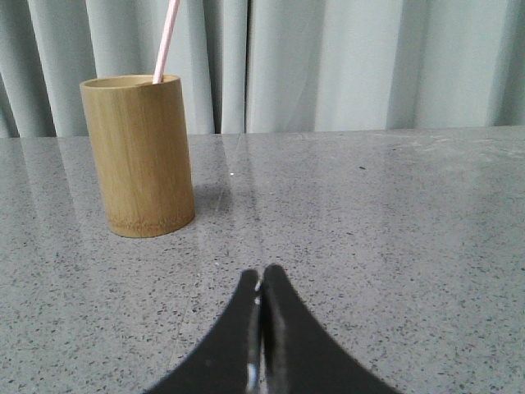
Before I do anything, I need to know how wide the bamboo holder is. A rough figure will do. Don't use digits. Seventy-five millimetres.
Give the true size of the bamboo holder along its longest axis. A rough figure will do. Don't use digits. One hundred forty-eight millimetres.
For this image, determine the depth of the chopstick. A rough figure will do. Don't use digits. Three hundred sixty-eight millimetres.
